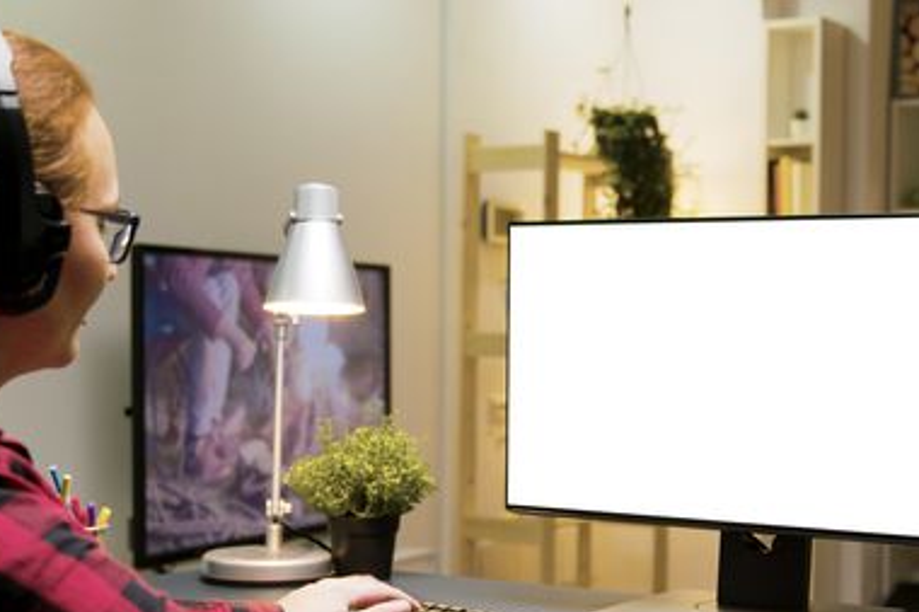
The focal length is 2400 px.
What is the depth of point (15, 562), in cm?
161.4
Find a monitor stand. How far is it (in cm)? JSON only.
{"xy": [755, 598], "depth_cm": 245.8}
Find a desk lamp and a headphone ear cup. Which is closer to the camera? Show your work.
Desk lamp: at (296, 298), depth ~ 273.0 cm
Headphone ear cup: at (6, 255), depth ~ 166.8 cm
Compare the depths: 166.8 < 273.0
Closer: headphone ear cup
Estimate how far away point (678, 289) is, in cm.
245.9
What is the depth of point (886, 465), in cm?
234.4
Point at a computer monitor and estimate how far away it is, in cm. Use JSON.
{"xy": [753, 393], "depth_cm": 242.3}
